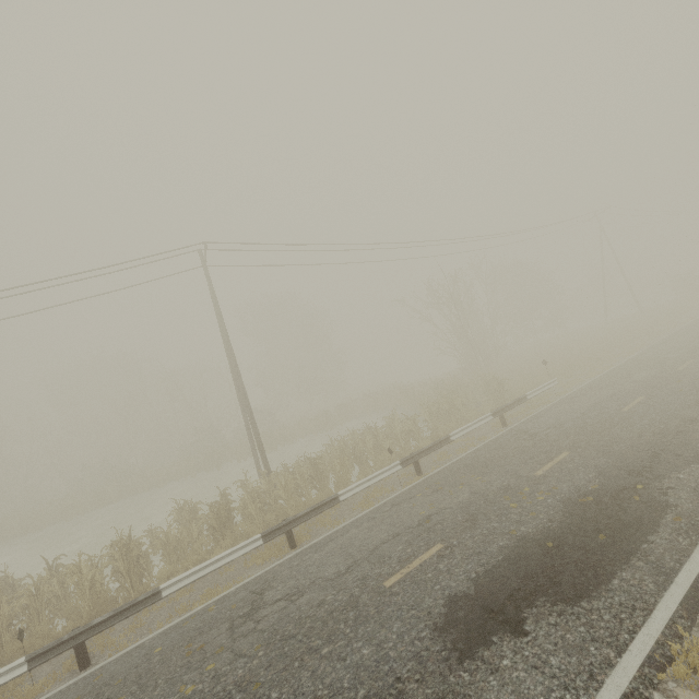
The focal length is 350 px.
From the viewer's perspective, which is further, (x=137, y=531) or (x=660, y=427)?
(x=137, y=531)

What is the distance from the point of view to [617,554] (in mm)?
5762

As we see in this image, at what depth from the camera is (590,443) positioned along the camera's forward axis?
32.9 ft

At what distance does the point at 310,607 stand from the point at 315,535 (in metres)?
3.77

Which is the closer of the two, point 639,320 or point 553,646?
point 553,646

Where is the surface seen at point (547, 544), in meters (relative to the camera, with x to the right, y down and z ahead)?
(3.66, 3.60, 6.45)

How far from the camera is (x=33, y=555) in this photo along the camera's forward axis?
21.5 meters

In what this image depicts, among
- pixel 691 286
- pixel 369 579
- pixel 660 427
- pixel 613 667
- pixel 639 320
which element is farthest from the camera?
pixel 691 286

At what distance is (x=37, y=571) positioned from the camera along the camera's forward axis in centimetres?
1794

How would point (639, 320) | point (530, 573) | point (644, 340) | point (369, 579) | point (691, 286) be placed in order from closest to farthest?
point (530, 573) < point (369, 579) < point (644, 340) < point (639, 320) < point (691, 286)

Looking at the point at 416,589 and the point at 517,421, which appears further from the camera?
the point at 517,421

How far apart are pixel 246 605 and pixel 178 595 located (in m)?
3.19

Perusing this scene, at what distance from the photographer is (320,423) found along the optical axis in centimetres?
3078

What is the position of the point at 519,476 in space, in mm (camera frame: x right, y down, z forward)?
(4594, 3442, 9453)

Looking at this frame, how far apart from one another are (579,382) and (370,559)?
16127mm

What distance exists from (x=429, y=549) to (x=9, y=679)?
8808 mm

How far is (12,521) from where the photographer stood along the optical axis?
28828 mm

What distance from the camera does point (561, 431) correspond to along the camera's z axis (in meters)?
11.7
